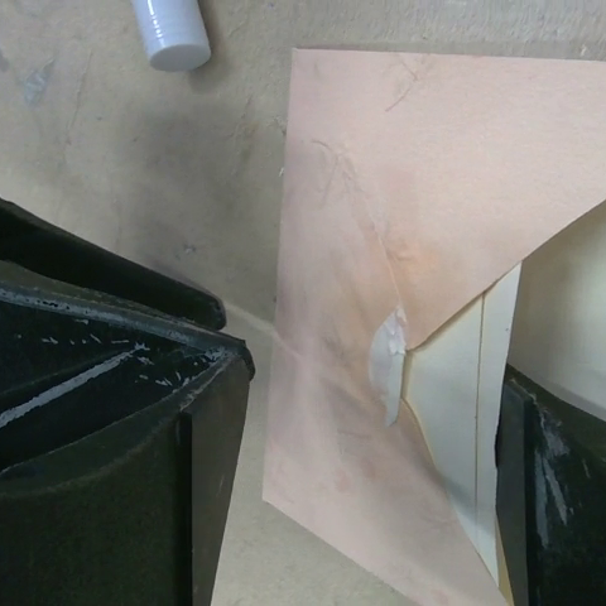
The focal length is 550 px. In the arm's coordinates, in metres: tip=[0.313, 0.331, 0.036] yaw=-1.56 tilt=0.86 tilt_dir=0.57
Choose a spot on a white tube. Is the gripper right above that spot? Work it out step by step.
White tube: at (181, 34)
Going straight down, the gripper lands at: (389, 393)
Gap right in the picture ≈ -0.066 m
Gap up in the picture ≈ 0.109 m
Picture right, in the arm's axes = (cos(yaw), sin(yaw)) = (cos(-1.56), sin(-1.56)) = (0.011, -1.000)
Picture up, in the arm's axes = (-sin(yaw), cos(yaw)) = (1.000, 0.011)
Move = gap right × picture right + gap up × picture up = -0.066 × (0.011, -1.000) + 0.109 × (1.000, 0.011) = (0.108, 0.067) m
Goal = tip + move = (0.313, 0.331) + (0.108, 0.067) = (0.421, 0.398) m
Distance to move = √(0.108² + 0.067²) = 0.127 m
Lined up (within 0.02 m)? 0.127 ≥ 0.02, so no
